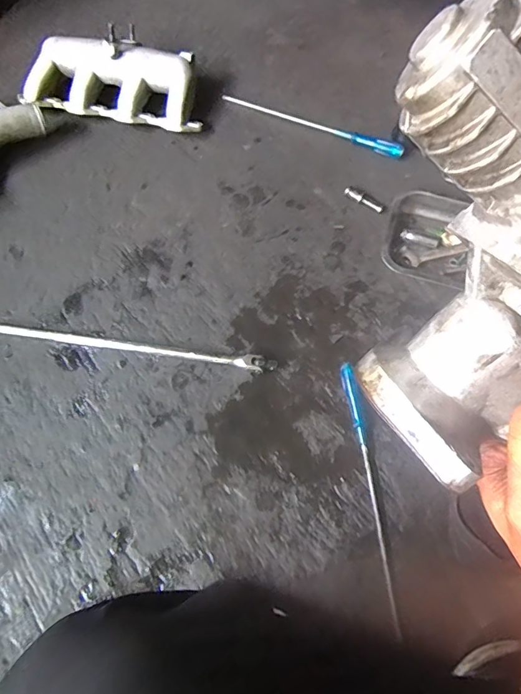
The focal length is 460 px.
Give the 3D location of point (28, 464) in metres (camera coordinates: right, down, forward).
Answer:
(-0.362, 0.183, 0.711)

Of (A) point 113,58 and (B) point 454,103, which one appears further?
(A) point 113,58

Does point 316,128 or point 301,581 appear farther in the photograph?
point 316,128

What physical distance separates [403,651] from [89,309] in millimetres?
701

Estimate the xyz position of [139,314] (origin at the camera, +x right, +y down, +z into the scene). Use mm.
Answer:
(-210, -57, 792)

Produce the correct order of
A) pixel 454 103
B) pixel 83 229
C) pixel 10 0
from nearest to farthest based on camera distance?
pixel 454 103, pixel 83 229, pixel 10 0

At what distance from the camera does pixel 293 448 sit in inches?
27.46

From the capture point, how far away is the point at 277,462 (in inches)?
27.18

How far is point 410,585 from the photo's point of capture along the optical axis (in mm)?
629

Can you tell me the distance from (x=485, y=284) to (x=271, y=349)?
585 mm

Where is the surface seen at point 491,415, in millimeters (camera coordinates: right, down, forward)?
(97, 29, 192)

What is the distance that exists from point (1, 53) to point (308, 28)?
0.720m

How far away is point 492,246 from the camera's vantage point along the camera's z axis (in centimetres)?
16.6

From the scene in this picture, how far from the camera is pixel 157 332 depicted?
30.54 inches

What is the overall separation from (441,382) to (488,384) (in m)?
0.018

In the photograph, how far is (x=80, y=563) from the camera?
2.134 feet

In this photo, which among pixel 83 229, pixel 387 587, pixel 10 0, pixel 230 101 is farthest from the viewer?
pixel 10 0

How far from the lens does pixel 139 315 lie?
2.595 ft

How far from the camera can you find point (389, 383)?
18.9 centimetres

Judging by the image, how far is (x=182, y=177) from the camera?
90.0cm

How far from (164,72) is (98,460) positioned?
2.486 feet

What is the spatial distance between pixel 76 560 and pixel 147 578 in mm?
108

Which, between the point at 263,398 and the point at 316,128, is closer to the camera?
the point at 263,398
